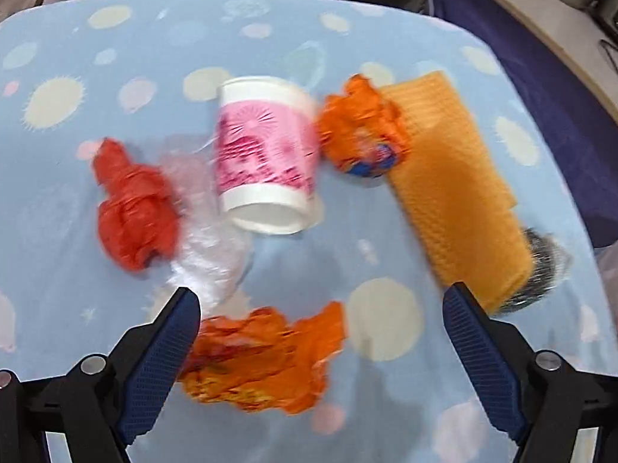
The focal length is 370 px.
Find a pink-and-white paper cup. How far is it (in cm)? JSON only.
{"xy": [266, 165], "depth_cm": 19.9}
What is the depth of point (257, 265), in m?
0.22
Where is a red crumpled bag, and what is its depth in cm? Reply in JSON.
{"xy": [132, 212], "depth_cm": 17.8}
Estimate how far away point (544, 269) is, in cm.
19.6
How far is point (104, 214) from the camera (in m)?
0.19
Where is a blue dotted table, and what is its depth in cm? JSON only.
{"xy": [19, 278], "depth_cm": 17.3}
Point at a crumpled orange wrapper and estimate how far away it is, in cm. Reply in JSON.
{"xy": [263, 364], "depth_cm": 15.4}
